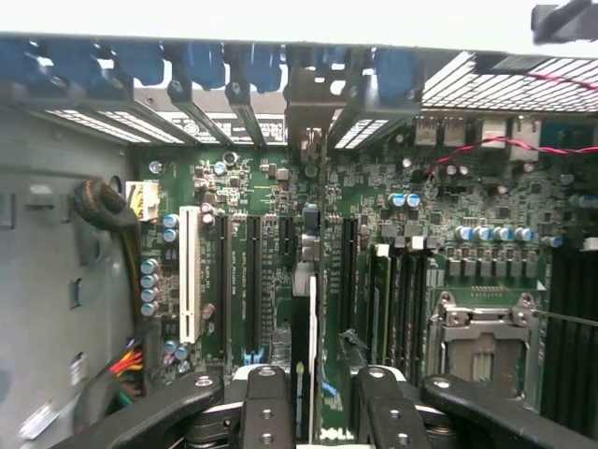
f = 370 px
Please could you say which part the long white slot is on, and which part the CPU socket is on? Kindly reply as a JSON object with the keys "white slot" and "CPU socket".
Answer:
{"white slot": "on the motherboard", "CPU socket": "on the motherboard"}
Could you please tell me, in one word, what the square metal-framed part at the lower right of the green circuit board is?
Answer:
Socket
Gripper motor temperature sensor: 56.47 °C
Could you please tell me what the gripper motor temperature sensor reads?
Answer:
The gripper motor temperature sensor reads 56.47 °C.
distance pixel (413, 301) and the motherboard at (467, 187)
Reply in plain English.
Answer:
distance from pixel (413, 301) to the motherboard at (467, 187) is roughly 8.3 centimetres
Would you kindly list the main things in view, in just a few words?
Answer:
Motherboard, expansion slots, capacitors, cables, metal case, gripper
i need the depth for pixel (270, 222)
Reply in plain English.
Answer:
The photo places pixel (270, 222) at a depth of 24.1 centimetres.
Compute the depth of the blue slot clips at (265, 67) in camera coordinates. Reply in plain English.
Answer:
From where the picture was taken, the blue slot clips at (265, 67) are about 11.6 centimetres away.
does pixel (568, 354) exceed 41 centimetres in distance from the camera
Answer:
nope
